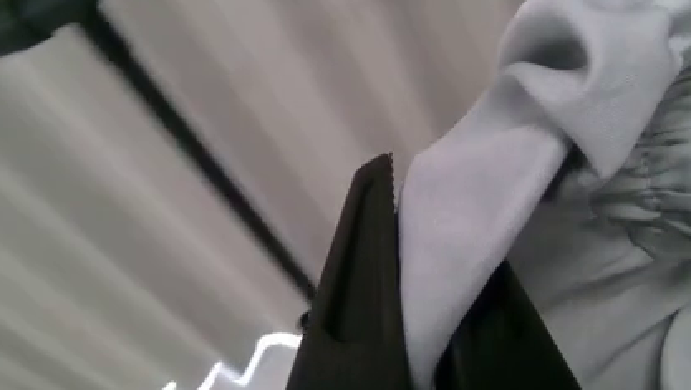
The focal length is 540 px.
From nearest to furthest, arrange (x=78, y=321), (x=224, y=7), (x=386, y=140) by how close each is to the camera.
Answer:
(x=224, y=7)
(x=386, y=140)
(x=78, y=321)

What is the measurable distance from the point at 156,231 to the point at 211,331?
0.36 metres

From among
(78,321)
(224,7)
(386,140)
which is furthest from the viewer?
(78,321)

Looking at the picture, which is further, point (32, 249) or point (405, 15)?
point (32, 249)

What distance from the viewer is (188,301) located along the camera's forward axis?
4.564 ft

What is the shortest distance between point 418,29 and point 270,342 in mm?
957

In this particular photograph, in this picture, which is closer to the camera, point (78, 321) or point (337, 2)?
point (337, 2)

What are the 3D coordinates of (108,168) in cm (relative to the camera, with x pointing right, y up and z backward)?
(-49.5, 5.6, -113.8)

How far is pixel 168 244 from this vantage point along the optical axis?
4.199 feet

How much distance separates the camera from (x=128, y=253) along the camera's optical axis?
4.182 feet

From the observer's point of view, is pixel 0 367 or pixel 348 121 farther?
pixel 0 367

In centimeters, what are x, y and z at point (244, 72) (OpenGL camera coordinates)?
(-19.2, 23.5, -103.4)

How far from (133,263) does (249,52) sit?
60.6 cm

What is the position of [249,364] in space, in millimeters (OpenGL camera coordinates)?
(-271, -480, -1542)

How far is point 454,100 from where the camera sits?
43.37 inches

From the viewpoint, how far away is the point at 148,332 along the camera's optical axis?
143.9 cm

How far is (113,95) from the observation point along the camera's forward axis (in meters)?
1.03

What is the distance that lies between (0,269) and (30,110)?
0.44 meters

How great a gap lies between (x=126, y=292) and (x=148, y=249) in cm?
15.4

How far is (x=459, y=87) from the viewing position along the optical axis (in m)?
1.08

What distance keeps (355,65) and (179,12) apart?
1.092ft

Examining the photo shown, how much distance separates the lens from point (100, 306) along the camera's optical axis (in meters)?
1.36

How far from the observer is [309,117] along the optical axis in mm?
1107
